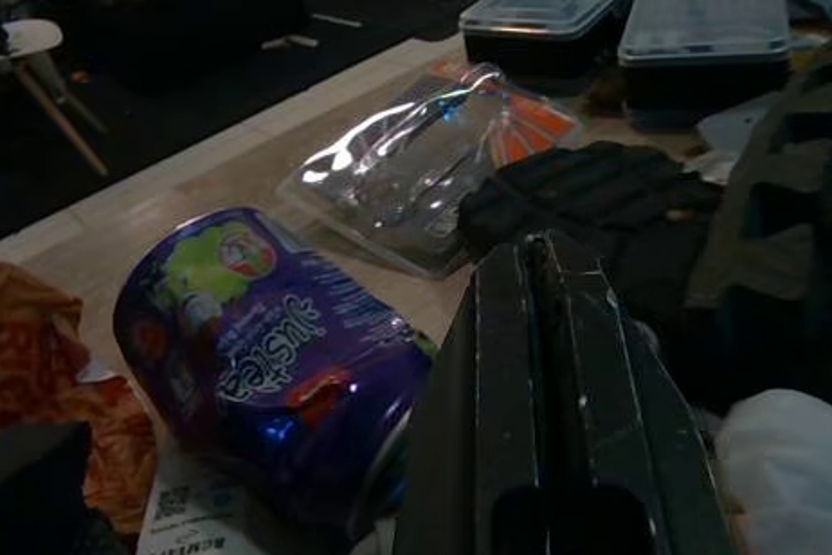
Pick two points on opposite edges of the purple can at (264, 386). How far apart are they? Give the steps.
Real size ≈ 6.8 cm
Edge pixels: (215, 458), (344, 273)
Size in the image = √((344 − 215)² + (458 − 273)²) = 226 px
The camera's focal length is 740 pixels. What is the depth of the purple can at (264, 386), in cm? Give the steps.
Depth = focal length × real size ÷ size in the image = 740 × 6.8 ÷ 226 = 22.3 cm
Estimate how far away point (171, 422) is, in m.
0.21
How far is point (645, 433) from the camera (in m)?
0.07
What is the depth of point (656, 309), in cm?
22.2
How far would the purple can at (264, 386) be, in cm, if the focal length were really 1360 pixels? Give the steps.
Depth = focal length × real size ÷ size in the image = 1360 × 6.8 ÷ 226 = 40.9 cm
